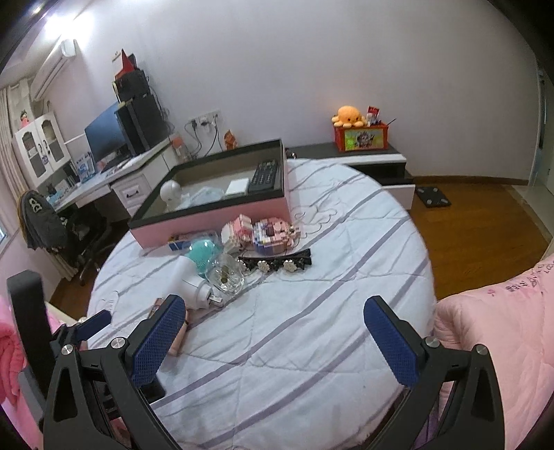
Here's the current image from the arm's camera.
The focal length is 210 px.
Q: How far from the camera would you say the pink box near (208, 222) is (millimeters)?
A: Around 306 mm.
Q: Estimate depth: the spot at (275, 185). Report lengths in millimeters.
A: Roughly 388 mm.
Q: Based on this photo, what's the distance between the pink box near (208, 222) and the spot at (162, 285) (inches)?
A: About 4.6 in, straight-line.
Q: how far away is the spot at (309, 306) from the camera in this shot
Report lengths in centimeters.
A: Approximately 20.4 cm.
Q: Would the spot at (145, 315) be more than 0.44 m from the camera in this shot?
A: no
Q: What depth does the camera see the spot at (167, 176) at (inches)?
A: About 17.8 in from the camera.
